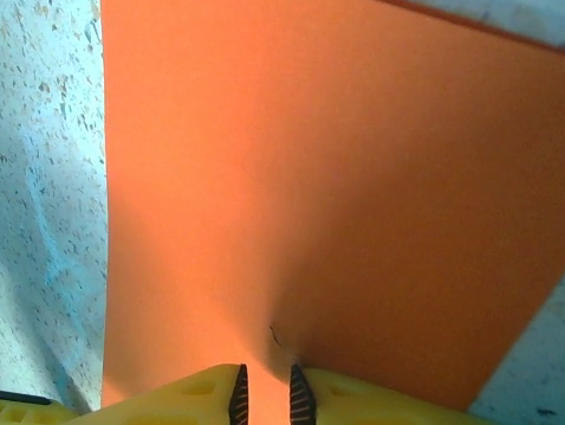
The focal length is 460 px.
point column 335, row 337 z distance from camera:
8 cm
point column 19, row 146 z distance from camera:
15 cm
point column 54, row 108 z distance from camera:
13 cm
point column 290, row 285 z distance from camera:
9 cm
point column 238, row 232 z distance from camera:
9 cm
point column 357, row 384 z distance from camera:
8 cm
